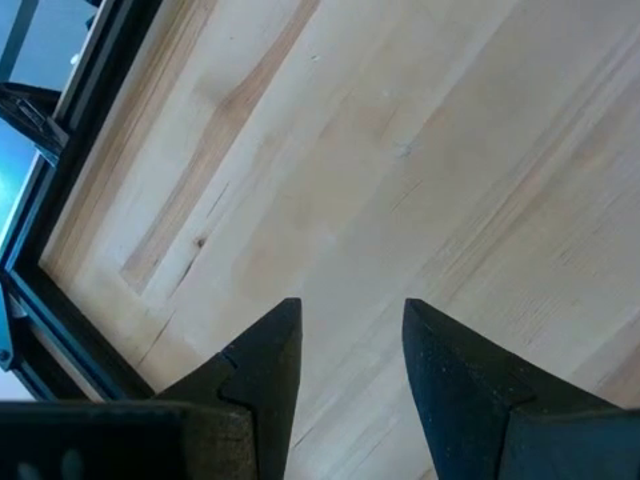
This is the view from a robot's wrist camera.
> Does the spot at pixel (379, 430) sit beyond the 20 in mark from the camera? True or false?
False.
> Does the spot at pixel (114, 262) sit beyond the 5 in mark from the camera? True or false?
True.
> Does the spot at pixel (498, 62) sit beyond the 16 in mark from the camera? True or false?
False.
> Does the spot at pixel (62, 127) sit beyond the 20 in mark from the camera? True or false?
False.
> Does the spot at pixel (339, 316) sit beyond the 19 in mark from the camera? True or false?
False.
> Does the spot at pixel (374, 276) sit beyond the 4 in mark from the camera? True or false?
True.
